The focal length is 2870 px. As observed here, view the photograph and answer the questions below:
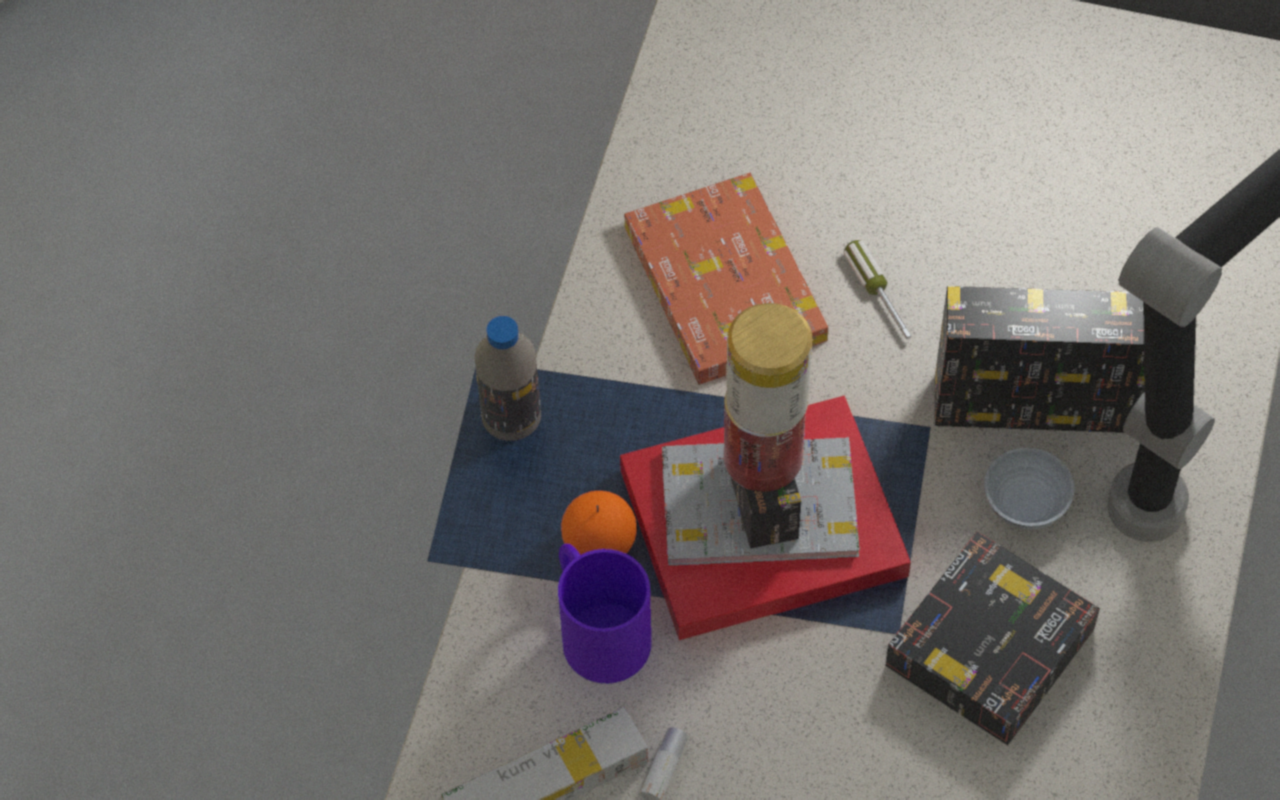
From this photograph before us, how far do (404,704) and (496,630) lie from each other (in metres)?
0.729

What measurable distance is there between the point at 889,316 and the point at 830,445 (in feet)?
0.638

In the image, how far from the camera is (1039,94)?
10.015ft

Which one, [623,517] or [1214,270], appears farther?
[623,517]

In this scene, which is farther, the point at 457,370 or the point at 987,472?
the point at 457,370

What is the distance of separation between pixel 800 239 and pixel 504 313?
0.834 m

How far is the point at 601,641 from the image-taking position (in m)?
2.626

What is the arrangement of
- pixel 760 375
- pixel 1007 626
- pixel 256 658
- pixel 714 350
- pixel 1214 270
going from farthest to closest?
pixel 256 658 > pixel 714 350 > pixel 1007 626 > pixel 760 375 > pixel 1214 270

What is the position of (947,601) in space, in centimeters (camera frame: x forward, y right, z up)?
(269.0, 28.8, -18.9)

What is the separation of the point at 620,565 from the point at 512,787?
9.00 inches

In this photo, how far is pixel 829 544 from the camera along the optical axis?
2.726 metres

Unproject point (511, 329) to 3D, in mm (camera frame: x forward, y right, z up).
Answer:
(2720, -122, 67)

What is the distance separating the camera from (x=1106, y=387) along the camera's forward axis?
2763 mm

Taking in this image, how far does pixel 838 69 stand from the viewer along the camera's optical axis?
3.074 metres

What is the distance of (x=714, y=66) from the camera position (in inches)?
121.23

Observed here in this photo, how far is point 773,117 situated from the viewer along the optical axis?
3043 mm

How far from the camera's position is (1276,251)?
2944mm
